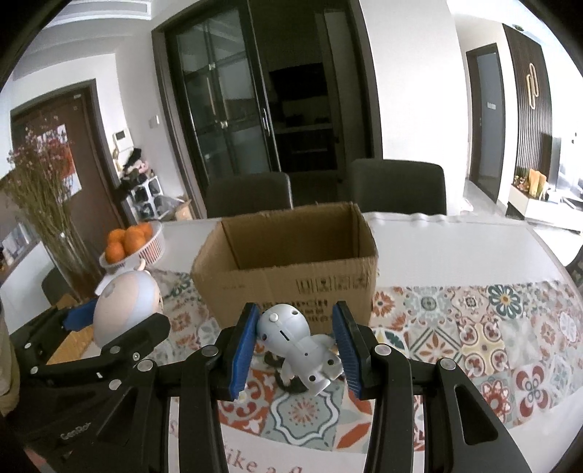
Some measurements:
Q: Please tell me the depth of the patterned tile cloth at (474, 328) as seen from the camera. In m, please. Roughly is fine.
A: 0.27m
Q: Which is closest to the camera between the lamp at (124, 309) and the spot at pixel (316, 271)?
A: The lamp at (124, 309)
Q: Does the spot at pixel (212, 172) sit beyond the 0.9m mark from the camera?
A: Yes
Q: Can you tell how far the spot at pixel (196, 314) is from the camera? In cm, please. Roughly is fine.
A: 41cm
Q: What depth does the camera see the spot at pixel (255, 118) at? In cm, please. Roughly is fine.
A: 139cm
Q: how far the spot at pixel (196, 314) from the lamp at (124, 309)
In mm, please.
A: 323mm
